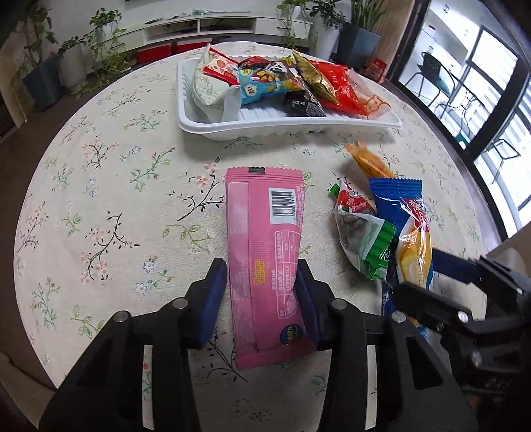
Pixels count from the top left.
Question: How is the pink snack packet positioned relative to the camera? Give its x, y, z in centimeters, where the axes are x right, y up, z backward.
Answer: (0.1, -1.3, -10.3)

